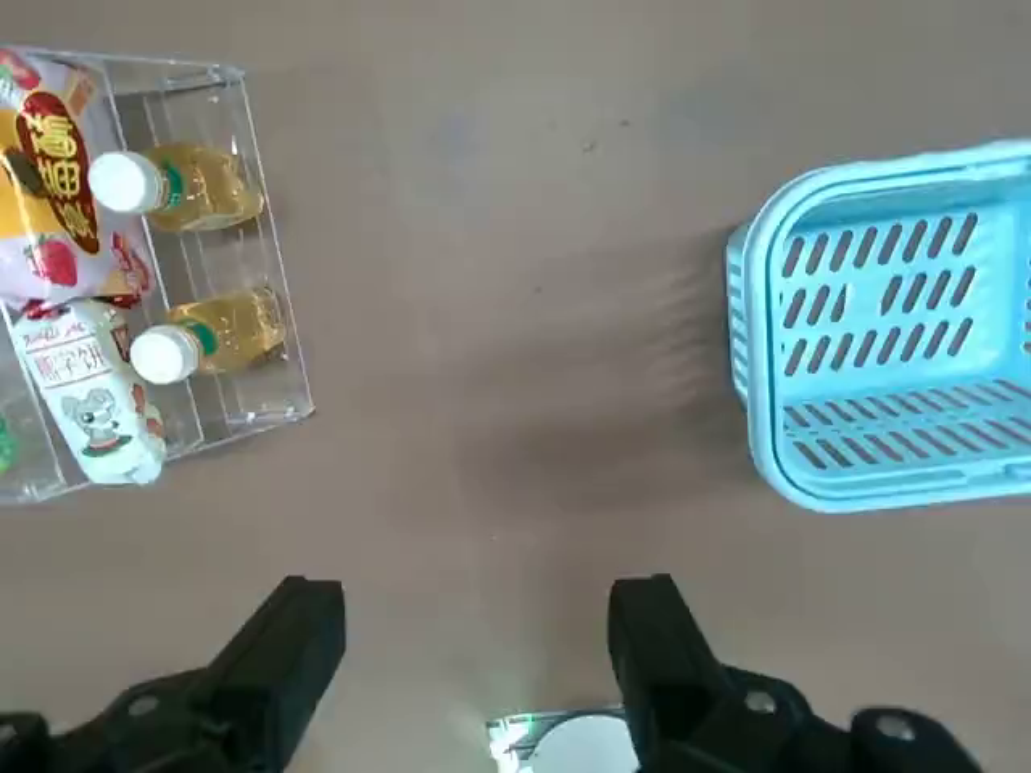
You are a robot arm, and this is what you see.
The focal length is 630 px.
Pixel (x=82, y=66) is 9 cm above the table.
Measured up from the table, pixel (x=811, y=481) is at 17 cm.
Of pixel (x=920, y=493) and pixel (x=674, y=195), pixel (x=920, y=493) is higher.
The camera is 59 cm above the table.
